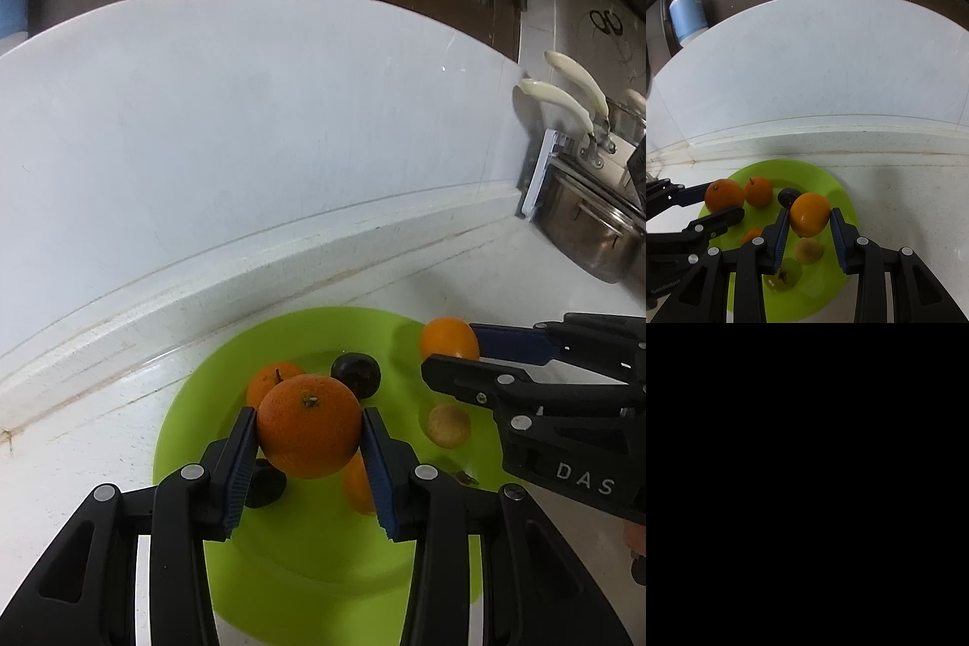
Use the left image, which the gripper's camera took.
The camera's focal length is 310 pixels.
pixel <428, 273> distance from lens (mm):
284
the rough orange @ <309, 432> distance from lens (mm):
93
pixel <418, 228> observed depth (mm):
290
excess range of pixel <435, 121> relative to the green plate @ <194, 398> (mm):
58
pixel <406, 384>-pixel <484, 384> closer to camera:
pixel <484, 384>
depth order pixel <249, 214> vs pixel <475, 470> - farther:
pixel <249, 214>
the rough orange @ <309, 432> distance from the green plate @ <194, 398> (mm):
104
